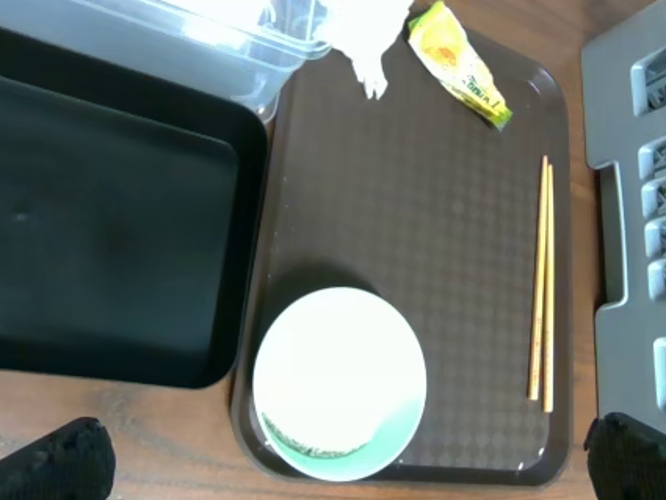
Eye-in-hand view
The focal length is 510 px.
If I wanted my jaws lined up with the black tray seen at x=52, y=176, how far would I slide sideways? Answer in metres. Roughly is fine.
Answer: 0.18 m left
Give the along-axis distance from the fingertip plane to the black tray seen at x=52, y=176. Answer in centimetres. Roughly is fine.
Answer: 23 cm
